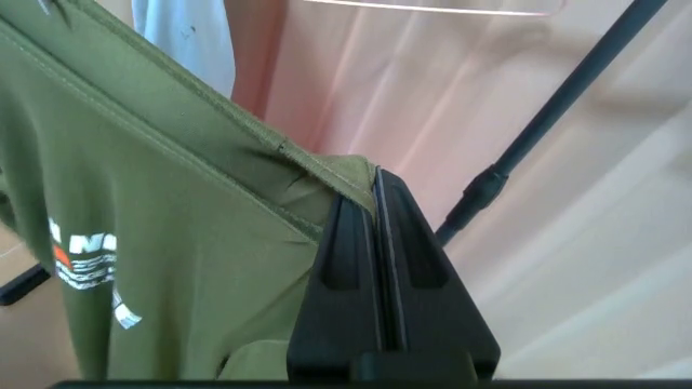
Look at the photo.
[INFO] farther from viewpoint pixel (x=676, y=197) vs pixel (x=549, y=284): pixel (x=549, y=284)
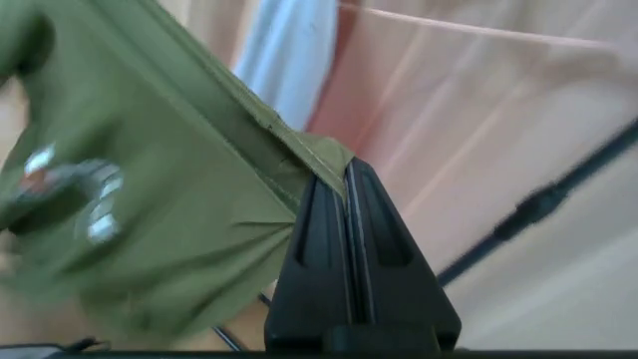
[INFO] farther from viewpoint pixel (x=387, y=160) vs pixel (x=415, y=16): pixel (x=387, y=160)
